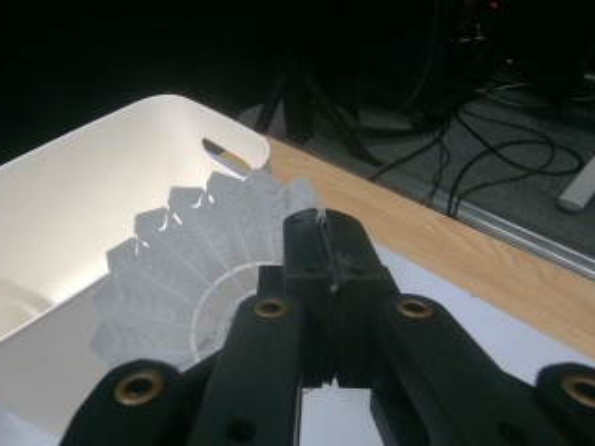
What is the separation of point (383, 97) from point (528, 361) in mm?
1416

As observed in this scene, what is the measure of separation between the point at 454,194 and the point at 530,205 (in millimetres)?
231

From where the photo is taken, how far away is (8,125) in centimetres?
105.4

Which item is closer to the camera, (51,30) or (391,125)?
(51,30)

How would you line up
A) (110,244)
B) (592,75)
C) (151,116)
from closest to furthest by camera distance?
1. (151,116)
2. (110,244)
3. (592,75)

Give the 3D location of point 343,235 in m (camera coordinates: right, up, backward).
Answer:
(0.011, -0.003, -0.097)

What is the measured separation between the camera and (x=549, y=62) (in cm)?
150.4

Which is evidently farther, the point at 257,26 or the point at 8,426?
the point at 257,26

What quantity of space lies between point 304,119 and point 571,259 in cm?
101.7

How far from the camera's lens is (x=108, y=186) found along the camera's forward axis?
0.401 m

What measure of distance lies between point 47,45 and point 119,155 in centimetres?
90.1

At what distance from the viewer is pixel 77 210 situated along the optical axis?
15.22 inches

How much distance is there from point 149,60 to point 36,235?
104.4 centimetres

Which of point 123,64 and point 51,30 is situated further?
point 123,64

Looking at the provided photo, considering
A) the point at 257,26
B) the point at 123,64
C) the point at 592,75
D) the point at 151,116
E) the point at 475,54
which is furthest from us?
the point at 592,75

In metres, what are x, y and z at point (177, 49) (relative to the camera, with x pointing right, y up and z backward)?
(-0.391, 0.565, -1.290)

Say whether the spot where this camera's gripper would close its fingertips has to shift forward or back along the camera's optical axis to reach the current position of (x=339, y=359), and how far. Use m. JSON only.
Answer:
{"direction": "back", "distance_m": 0.032}

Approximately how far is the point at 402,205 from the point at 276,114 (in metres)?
1.269

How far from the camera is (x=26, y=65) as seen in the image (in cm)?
102.2

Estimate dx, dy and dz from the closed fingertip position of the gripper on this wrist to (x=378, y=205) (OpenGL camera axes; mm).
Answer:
(94, 30, -385)

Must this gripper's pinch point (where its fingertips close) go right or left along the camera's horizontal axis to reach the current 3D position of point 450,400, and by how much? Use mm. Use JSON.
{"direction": "right", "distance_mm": 16}

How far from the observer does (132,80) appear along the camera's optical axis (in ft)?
4.059

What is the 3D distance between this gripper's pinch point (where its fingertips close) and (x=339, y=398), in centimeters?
24.2

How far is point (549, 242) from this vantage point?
1.212 meters

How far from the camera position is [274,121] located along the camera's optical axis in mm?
1685

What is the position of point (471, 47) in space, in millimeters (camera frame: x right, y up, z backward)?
(685, 694, -1624)

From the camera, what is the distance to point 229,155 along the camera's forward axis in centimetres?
58.8
